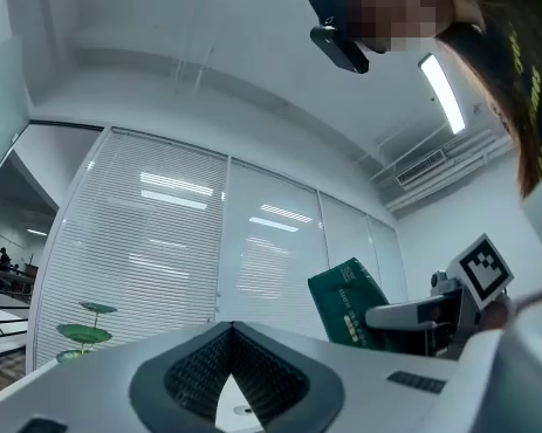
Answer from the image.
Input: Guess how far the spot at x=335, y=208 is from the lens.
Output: 2.29m.
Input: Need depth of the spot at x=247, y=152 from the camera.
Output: 1.80m.
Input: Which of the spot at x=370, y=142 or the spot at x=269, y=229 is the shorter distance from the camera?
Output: The spot at x=269, y=229.
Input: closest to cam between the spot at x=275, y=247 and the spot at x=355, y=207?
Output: The spot at x=275, y=247.
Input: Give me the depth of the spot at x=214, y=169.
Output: 1.53m.
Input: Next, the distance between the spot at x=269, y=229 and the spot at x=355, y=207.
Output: 1.63m.
